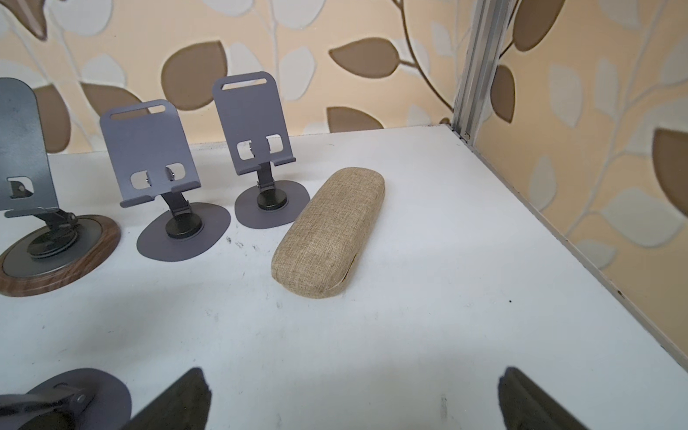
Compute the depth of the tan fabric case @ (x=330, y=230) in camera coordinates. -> approximately 9.7 inches
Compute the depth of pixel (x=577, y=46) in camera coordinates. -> approximately 12.9 inches
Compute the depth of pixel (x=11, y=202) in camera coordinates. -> approximately 9.2 inches
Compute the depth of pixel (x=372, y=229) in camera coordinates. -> approximately 11.8 inches
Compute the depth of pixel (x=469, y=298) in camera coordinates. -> approximately 9.4 inches
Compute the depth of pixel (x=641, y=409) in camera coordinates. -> approximately 6.9 inches
